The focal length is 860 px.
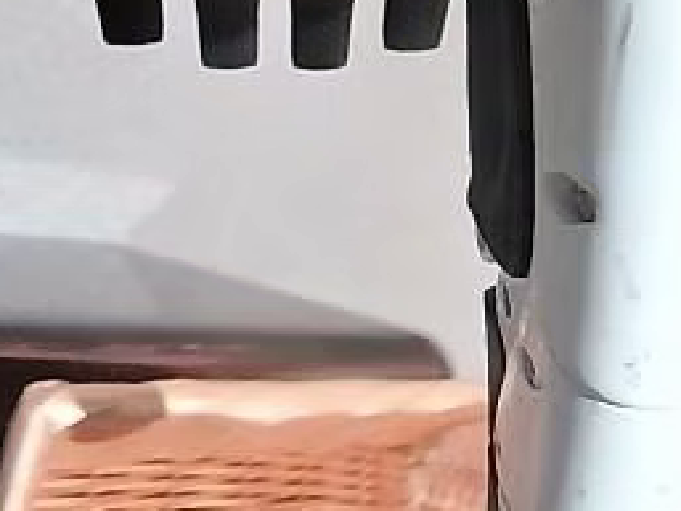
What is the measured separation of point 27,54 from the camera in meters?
0.407

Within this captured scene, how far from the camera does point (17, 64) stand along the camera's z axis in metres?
0.404

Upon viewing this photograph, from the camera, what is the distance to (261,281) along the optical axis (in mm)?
486

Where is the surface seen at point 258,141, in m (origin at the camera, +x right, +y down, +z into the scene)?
(-0.048, -0.066, 0.490)

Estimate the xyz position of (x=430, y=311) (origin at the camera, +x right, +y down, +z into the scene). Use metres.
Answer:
(0.056, 0.034, 0.566)

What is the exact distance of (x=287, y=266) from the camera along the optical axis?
0.499m

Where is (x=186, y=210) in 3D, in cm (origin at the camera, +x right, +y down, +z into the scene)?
(-8.3, -2.5, 46.1)

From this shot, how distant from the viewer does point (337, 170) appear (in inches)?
20.62

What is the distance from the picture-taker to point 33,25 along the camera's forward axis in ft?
1.340

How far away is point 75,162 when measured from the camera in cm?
42.2

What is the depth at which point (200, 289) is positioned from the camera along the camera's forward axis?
18.23 inches

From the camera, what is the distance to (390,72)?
551mm

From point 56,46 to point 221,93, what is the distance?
0.319ft
